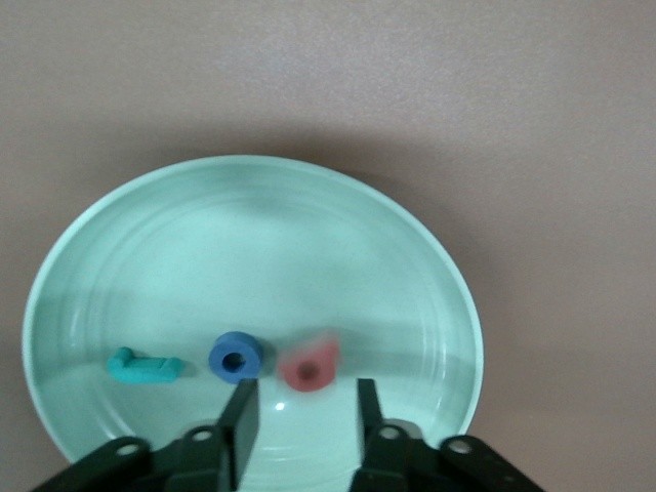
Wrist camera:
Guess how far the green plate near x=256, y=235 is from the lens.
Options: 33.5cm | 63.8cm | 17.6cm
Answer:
17.6cm
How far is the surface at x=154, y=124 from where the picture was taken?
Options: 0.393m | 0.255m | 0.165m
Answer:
0.165m
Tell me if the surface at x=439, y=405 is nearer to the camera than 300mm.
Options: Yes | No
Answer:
Yes
